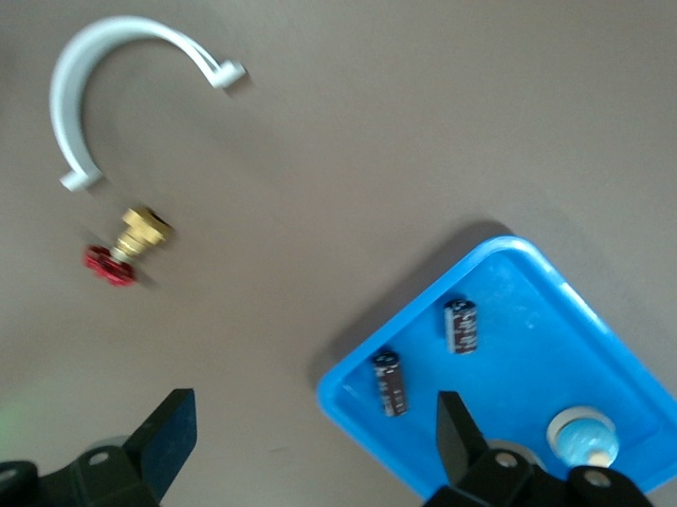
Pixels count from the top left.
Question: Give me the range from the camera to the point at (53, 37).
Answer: 0.363 m

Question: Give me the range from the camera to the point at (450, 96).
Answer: 0.355 m

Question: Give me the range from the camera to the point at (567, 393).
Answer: 0.429 m

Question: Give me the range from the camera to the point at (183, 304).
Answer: 0.432 m

